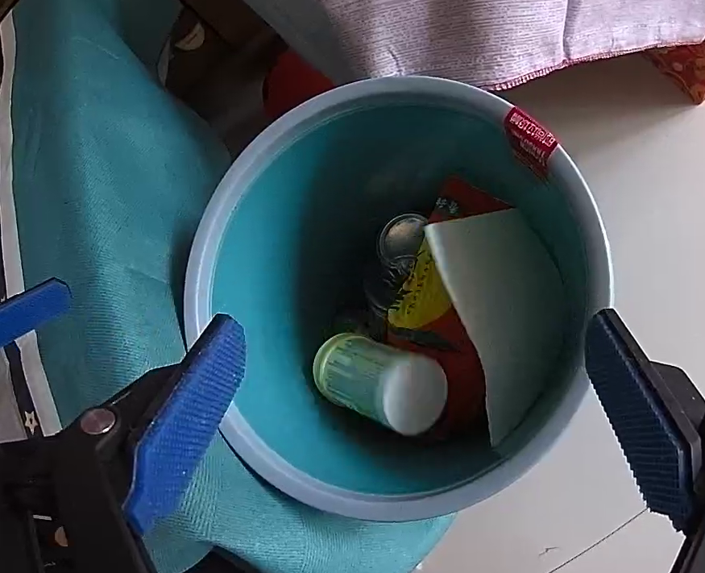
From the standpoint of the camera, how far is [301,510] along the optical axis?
0.825 feet

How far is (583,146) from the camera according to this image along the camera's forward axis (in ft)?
1.963

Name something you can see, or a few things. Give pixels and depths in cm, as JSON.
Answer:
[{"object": "pale sheet", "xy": [495, 291], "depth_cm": 26.1}]

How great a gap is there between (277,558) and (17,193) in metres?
0.306

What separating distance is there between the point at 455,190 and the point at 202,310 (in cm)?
17.8

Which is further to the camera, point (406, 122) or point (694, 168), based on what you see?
point (694, 168)

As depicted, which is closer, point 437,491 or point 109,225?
point 437,491

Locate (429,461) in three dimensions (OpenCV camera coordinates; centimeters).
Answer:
(4.2, 10.4, 27.7)

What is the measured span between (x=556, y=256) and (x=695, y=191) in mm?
430

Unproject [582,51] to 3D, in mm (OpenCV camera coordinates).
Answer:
(152, -153, 276)

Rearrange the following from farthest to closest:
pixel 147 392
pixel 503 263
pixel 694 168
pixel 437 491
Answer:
1. pixel 694 168
2. pixel 503 263
3. pixel 437 491
4. pixel 147 392

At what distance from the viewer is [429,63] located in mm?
259

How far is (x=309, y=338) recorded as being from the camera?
385mm

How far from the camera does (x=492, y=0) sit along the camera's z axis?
0.223 meters

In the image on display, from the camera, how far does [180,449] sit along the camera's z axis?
8.8cm

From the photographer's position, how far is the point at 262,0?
0.322 metres

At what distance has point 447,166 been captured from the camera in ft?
1.027

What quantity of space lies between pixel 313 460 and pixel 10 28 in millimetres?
536
